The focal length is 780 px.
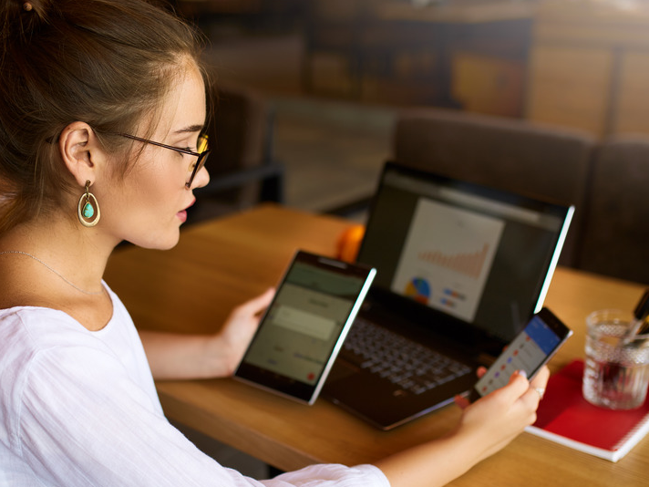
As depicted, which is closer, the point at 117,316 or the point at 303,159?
the point at 117,316

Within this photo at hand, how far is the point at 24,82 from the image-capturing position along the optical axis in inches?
34.5

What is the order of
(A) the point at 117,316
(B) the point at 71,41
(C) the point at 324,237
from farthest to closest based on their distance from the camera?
1. (C) the point at 324,237
2. (A) the point at 117,316
3. (B) the point at 71,41

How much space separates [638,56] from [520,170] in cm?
281

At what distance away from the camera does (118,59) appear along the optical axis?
2.89 ft

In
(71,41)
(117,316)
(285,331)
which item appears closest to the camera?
(71,41)

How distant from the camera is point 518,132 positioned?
2343 millimetres

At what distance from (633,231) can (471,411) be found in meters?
1.36

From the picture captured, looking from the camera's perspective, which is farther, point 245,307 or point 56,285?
point 245,307

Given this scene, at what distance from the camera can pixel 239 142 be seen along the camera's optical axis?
2873 millimetres

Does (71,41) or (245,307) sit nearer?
(71,41)

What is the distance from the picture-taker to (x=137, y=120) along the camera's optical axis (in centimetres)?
90

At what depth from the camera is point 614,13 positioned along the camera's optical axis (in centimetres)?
473

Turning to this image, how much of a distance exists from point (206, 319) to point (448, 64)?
5.97 m

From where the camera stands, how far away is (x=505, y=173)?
2.36 meters

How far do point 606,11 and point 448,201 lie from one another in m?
3.97

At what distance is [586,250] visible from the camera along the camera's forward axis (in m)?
2.27

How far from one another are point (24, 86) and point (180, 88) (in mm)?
180

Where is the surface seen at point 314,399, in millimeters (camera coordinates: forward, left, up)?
(1137, 14, -229)

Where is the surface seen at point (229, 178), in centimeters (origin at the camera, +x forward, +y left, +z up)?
(260, 32, 22)

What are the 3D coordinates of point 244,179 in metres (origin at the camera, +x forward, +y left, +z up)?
(2.67, 0.28, 0.22)

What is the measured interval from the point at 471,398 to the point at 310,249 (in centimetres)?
72

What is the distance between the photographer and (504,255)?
1.25m
